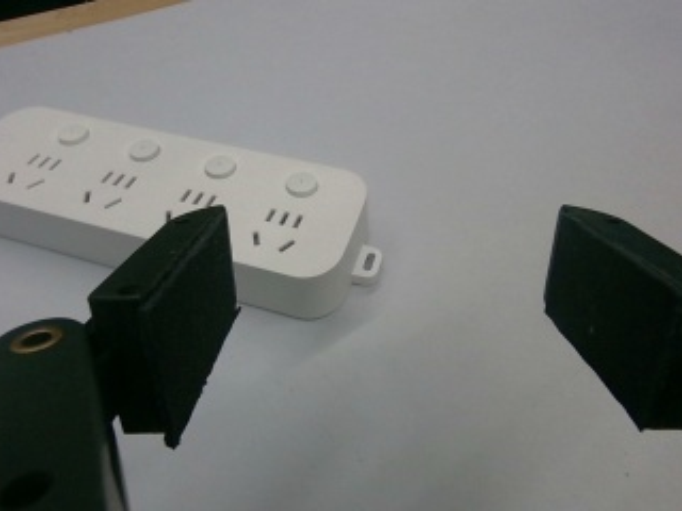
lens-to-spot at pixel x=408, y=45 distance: 37.3 cm.
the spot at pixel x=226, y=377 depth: 19.3 cm.
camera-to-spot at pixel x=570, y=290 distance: 9.8 cm.
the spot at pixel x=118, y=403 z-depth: 7.9 cm.
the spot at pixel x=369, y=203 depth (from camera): 25.8 cm.
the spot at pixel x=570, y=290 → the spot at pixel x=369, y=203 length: 16.7 cm.
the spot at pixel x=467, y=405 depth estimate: 18.2 cm.
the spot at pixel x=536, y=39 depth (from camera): 37.9 cm.
